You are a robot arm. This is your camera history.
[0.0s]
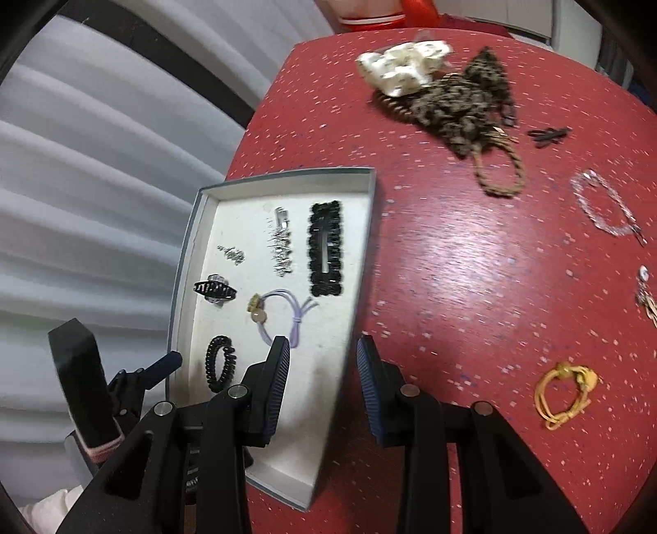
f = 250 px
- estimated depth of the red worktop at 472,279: 0.159 m
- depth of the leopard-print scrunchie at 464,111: 0.145 m
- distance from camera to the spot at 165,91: 0.273 m
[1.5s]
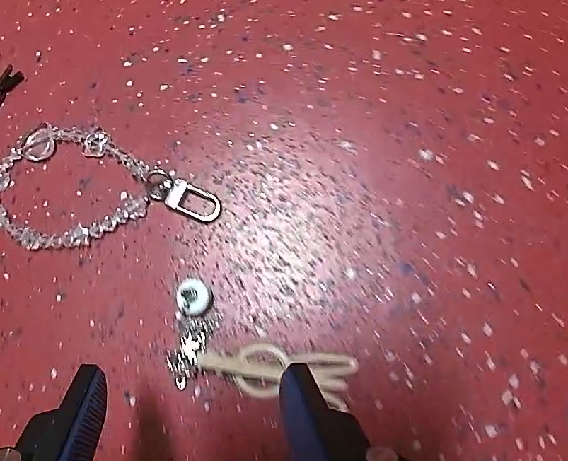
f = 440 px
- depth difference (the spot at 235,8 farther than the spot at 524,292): 0.041 m
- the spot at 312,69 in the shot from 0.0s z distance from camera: 0.269 m
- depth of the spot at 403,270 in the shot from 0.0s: 0.183 m
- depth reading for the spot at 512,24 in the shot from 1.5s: 0.181 m
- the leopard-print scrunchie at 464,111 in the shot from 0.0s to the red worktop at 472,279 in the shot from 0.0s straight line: 0.137 m
